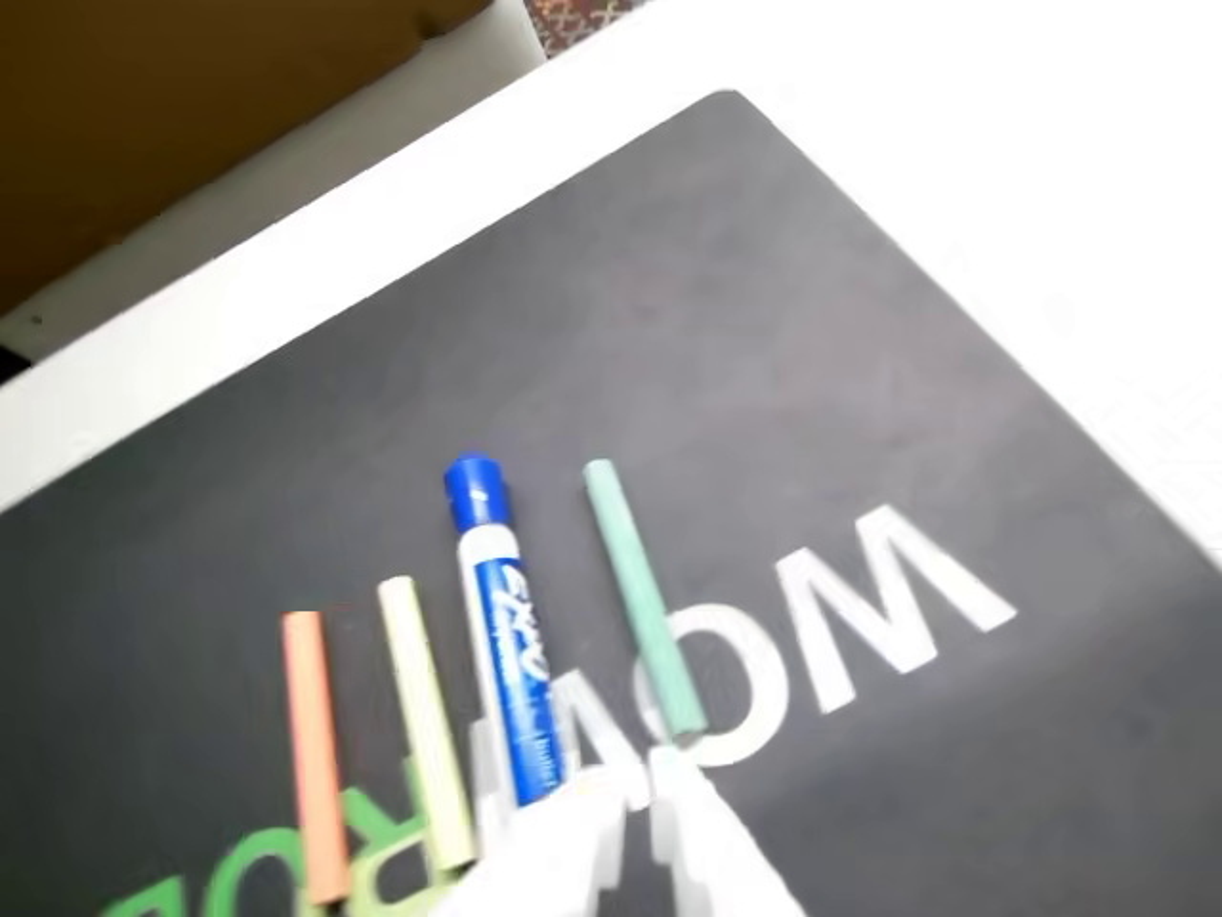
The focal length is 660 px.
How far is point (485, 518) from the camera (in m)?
0.193
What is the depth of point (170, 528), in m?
0.247
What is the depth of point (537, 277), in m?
0.247
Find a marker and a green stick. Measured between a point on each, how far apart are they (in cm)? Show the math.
Marker: pixel (505, 640), depth ≈ 17.4 cm
Green stick: pixel (640, 597), depth ≈ 17.8 cm
Gap in the image plane ≈ 3.7 cm
Depth gap = 17.8 - 17.4 = 0.4 cm
Total distance = √(gap in the image plane² + depth gap²) = √(3.7² + 0.4²) = 3.7 cm
